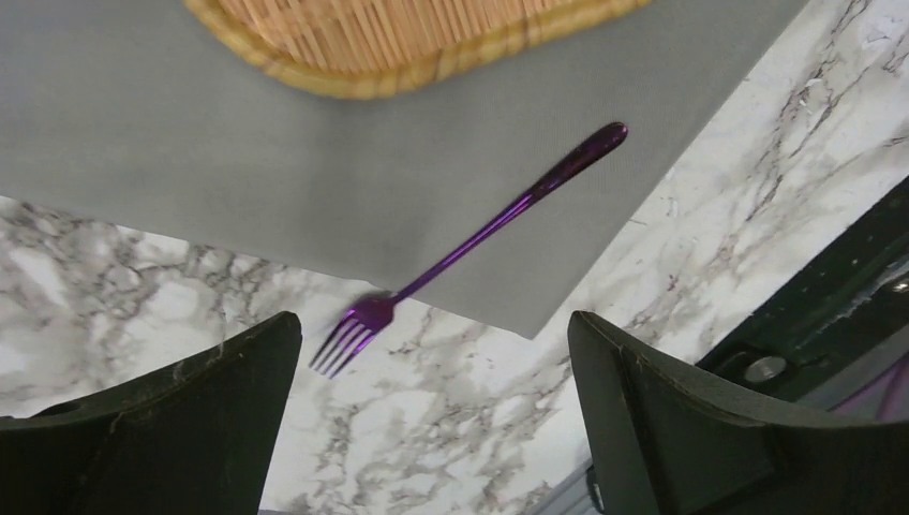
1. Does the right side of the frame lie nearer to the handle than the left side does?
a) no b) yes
b
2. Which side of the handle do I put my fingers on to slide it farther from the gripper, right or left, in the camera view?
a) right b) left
b
